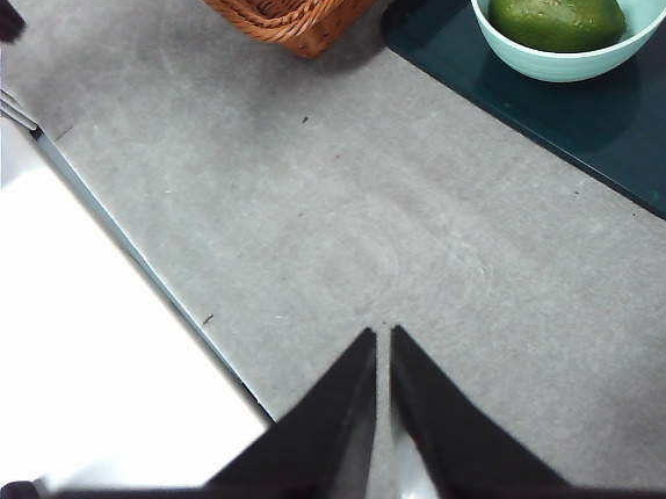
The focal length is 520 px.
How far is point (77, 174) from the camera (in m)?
0.42
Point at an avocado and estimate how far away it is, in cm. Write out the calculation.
Location: (552, 11)
Endpoints: (489, 9), (621, 9)
Span in the image = 621 - 489 = 132 px
Real span ~ 7.9 cm
Depth = focal length * real span / span in the image = 520 * 7.9 / 132 = 31.1 cm
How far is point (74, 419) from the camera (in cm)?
33.7
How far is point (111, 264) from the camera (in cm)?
37.8
